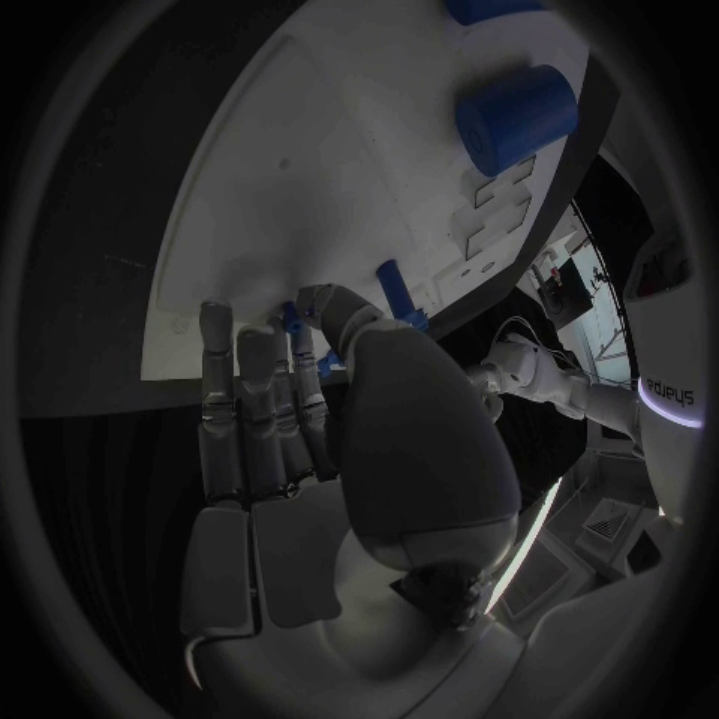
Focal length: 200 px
which one closer to camera, point (247, 259) or the short blue peg at (394, 286)?
Answer: Point (247, 259).
which one closer to camera, point (424, 220) or point (250, 210)?
Answer: Point (250, 210).
which one closer to camera, point (435, 195) or point (477, 238)?
Answer: Point (435, 195).
If I'm looking through this camera, how far away is point (411, 225)?
Answer: 127 mm.
How much distance separates the camera from point (295, 324)?
Answer: 129 mm.
